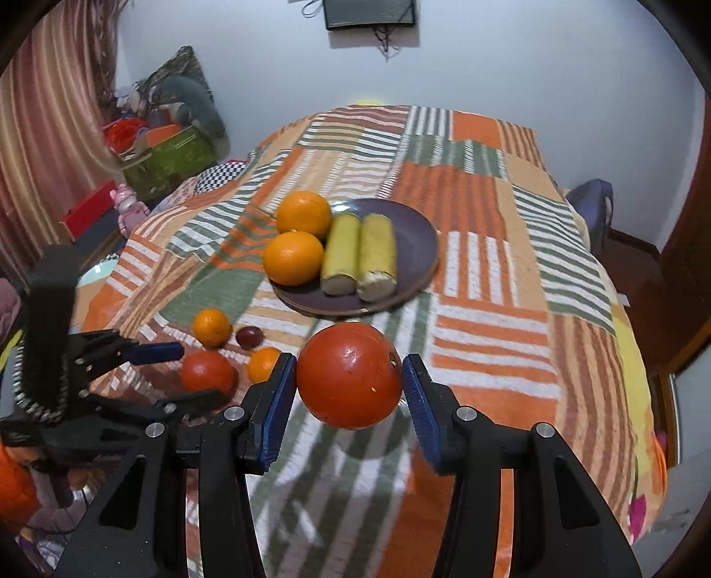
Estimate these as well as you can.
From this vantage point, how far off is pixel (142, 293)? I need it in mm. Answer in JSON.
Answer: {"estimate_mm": 329}
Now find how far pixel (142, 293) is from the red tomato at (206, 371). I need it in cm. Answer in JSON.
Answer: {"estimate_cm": 25.2}
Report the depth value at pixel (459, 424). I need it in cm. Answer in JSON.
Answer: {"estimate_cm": 7.0}
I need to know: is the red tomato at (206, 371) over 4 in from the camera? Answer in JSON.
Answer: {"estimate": true}
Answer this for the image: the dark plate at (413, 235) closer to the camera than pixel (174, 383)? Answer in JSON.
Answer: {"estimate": false}
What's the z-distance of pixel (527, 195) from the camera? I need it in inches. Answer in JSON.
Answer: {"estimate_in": 15.1}
